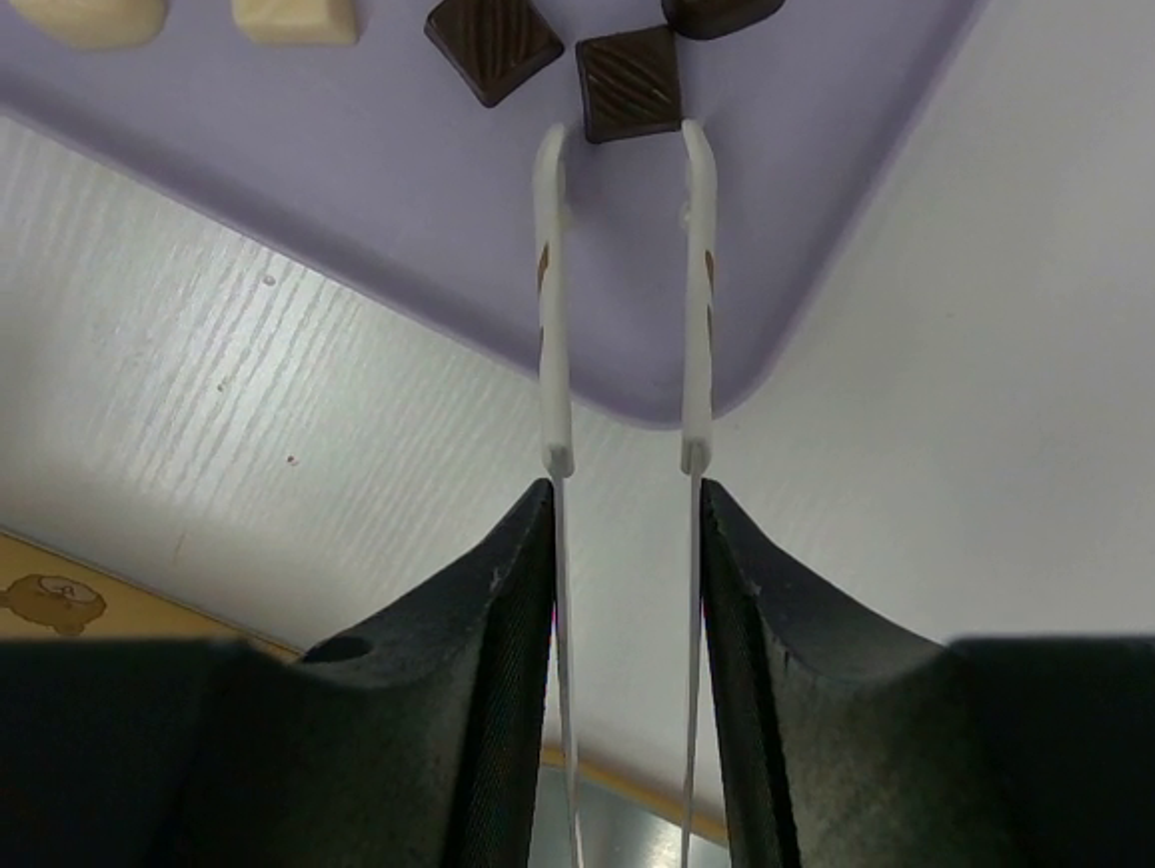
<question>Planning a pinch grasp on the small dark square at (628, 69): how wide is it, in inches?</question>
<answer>1.0in</answer>
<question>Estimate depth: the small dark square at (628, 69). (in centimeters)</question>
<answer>20.0cm</answer>
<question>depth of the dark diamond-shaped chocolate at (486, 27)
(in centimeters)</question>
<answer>19.7cm</answer>
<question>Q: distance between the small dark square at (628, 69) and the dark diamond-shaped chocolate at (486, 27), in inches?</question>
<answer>1.5in</answer>
